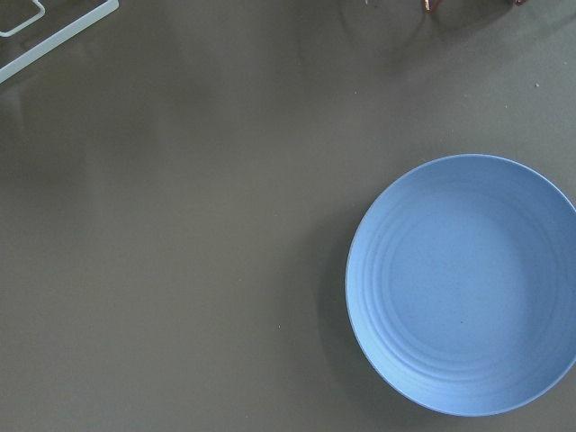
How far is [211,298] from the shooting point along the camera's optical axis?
0.373m

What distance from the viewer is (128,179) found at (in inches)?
14.61

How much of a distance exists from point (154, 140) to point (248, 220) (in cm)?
11.0

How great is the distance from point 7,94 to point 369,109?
0.323 meters

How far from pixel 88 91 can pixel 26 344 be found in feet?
0.749

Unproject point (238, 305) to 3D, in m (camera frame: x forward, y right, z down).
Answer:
(0.374, -0.044, 0.078)

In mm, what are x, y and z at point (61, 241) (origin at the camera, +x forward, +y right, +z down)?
(367, -199, 20)

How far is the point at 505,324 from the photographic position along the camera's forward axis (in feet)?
1.270

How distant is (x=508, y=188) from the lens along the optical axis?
1.237ft

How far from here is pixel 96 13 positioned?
1.207ft

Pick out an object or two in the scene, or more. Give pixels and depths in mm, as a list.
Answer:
- light blue plate [464, 283]: 386 mm

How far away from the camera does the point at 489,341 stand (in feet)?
1.266

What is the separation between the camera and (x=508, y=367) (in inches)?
15.00

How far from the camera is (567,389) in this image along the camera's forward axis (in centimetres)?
39.2

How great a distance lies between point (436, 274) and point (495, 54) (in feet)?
0.704

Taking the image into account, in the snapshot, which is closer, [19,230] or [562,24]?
[19,230]
